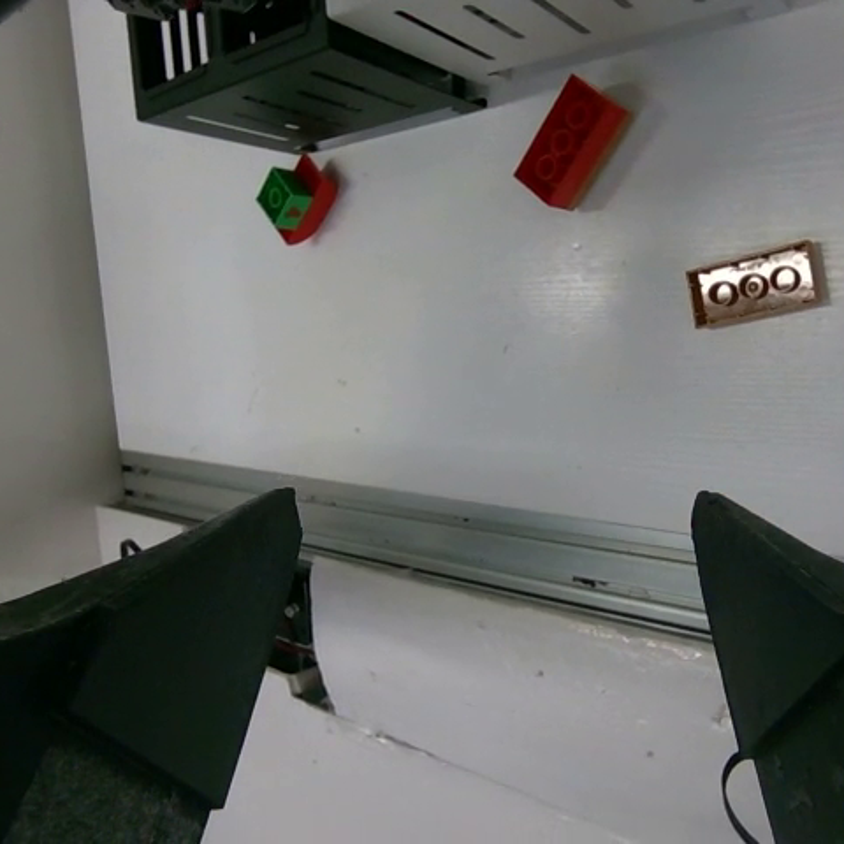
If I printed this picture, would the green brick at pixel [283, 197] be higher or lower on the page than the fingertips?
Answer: Higher
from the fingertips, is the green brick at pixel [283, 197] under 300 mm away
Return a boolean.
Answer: False
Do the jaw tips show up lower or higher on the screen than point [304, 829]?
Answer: Higher
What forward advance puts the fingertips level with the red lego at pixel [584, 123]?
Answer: 280 mm
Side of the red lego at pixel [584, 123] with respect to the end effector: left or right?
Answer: Right
